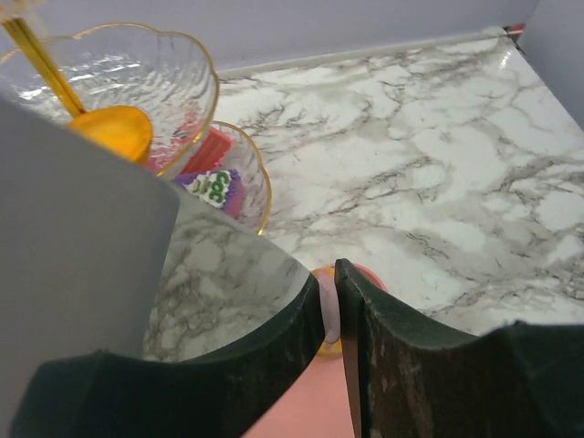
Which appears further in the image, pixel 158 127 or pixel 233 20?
pixel 233 20

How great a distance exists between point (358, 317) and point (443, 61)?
0.466m

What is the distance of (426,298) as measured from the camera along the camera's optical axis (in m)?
0.297

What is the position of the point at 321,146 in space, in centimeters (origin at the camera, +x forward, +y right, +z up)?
(39.5, 3.0, 8.3)

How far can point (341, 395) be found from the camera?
0.853 ft

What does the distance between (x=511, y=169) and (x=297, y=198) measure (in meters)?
0.220

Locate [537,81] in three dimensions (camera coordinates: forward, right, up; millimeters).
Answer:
(425, 293, 169)

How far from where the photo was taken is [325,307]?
0.413 ft

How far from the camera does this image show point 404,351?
0.183ft

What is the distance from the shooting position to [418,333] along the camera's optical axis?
2.85 inches

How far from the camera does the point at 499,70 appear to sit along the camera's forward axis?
1.448ft

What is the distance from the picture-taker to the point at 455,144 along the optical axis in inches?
15.07

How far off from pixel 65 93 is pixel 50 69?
0.055 feet

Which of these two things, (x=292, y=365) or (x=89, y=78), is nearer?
(x=292, y=365)

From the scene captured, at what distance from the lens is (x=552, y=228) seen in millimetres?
322

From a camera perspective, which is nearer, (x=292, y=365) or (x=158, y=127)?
(x=292, y=365)

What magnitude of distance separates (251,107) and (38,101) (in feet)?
0.732
